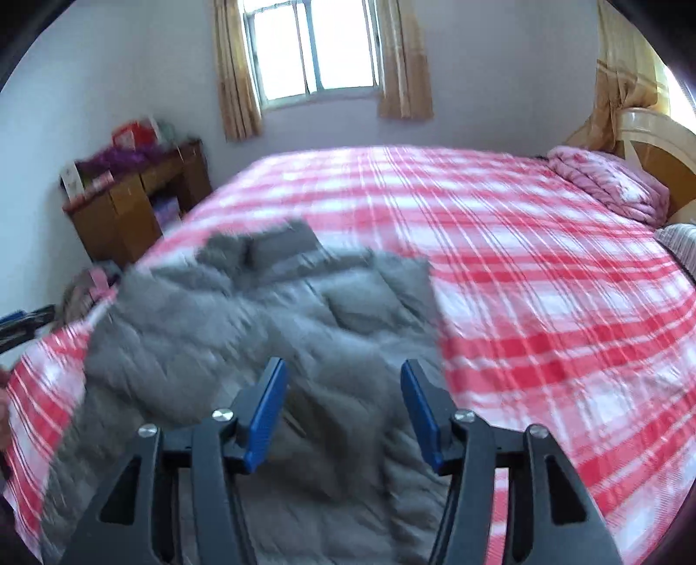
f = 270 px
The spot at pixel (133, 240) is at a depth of 4 ft.
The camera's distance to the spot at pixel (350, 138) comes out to 6 ft.
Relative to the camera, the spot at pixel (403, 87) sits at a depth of 5 ft.
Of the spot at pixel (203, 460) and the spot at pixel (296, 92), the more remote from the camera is the spot at pixel (296, 92).
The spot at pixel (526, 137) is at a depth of 5 ft.
